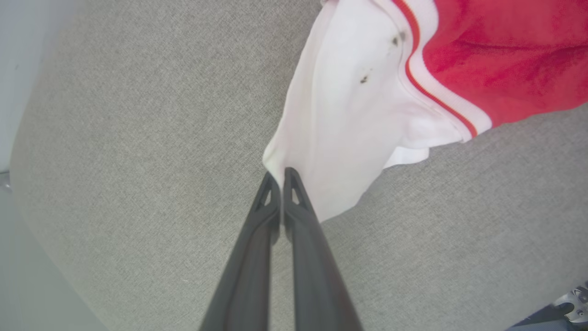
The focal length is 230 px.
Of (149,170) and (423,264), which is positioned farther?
(149,170)

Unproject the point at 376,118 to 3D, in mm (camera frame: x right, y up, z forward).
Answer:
(52, 25, 138)

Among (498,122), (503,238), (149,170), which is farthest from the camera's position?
(149,170)

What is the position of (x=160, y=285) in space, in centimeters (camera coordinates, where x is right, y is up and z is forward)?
(-12.7, -12.2, 21.3)

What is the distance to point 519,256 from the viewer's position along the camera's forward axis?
154mm

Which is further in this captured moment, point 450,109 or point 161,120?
point 161,120

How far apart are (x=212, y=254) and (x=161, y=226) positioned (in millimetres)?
53

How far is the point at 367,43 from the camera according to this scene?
4.81 inches

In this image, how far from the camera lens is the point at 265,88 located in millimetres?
161

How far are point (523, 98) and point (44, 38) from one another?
1.367ft

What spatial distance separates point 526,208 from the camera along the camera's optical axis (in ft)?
0.477

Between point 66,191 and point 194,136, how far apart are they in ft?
0.569

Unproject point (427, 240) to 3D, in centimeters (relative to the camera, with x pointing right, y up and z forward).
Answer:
(9.8, -5.8, 15.9)

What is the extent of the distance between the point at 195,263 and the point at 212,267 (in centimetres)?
1.6

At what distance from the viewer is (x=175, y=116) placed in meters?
0.181

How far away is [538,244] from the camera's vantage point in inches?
5.90

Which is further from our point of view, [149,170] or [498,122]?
[149,170]

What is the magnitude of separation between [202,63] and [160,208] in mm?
129

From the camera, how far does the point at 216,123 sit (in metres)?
0.174

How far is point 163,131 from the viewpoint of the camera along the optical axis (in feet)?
0.607

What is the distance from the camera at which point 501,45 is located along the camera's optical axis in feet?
0.388

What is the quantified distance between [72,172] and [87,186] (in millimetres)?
24

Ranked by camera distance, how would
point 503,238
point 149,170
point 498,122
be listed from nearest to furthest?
point 498,122, point 503,238, point 149,170
